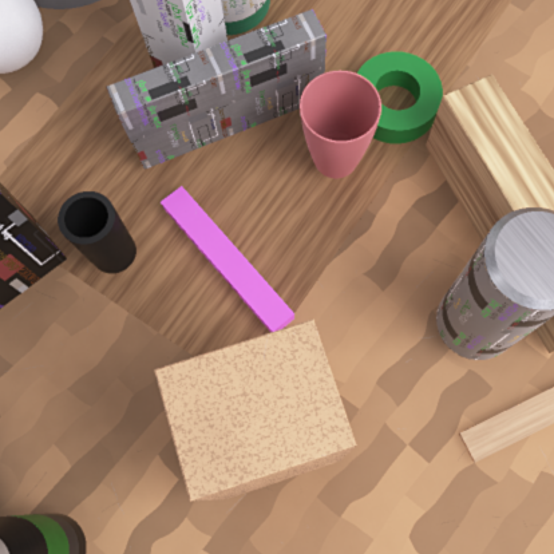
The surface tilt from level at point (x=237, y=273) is 0 deg.
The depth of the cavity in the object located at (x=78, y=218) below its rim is 5cm.
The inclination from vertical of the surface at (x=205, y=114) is 0 deg.
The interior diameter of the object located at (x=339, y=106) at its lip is 5cm.
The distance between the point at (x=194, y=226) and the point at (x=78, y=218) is 8cm.
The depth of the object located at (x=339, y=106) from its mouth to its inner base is 6cm.
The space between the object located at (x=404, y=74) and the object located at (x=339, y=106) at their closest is 1cm.
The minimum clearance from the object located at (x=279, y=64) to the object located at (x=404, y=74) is 2cm.
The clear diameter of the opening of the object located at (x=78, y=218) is 3cm.
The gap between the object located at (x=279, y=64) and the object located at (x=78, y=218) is 5cm.
